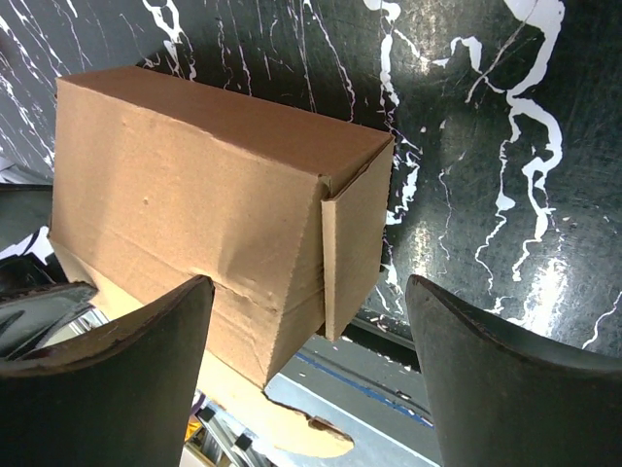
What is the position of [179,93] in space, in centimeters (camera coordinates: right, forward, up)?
(-6.6, 18.5, 7.0)

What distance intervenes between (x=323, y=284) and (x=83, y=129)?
150 mm

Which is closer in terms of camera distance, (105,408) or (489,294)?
(105,408)

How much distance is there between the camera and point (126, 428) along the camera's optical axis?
0.263 feet

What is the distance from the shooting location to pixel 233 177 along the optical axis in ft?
0.472

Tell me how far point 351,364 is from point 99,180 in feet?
0.729

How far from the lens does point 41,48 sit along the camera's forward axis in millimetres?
293

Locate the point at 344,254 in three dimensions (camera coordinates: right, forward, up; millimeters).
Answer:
(12, 153, -7)

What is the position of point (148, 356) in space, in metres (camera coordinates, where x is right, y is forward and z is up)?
(-0.040, 0.091, -0.028)

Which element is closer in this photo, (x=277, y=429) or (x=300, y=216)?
(x=300, y=216)

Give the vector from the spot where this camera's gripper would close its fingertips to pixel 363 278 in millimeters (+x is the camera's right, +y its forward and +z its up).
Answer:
(26, 42, -1)

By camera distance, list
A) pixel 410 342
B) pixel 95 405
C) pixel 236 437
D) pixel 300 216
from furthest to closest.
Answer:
1. pixel 236 437
2. pixel 410 342
3. pixel 300 216
4. pixel 95 405

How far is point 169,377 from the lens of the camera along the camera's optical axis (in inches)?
4.09

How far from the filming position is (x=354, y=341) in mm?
283

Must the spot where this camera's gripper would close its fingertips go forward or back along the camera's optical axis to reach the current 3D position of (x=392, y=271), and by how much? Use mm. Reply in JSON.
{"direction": "forward", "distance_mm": 64}

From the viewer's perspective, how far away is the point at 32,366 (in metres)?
0.064

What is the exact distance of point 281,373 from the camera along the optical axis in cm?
39.6

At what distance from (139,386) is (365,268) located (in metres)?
0.121

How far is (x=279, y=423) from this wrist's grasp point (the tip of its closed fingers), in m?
0.067

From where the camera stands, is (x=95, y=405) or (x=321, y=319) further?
(x=321, y=319)

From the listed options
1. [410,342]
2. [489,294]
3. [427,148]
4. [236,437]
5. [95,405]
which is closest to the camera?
[95,405]

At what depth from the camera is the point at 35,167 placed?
495 mm

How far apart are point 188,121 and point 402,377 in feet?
0.727

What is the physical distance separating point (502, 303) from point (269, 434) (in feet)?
0.413

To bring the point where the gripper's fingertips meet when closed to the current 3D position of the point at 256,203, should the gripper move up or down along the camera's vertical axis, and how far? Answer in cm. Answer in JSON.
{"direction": "up", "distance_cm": 3.2}

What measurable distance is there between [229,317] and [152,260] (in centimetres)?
5.3

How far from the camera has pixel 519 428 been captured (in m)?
0.069
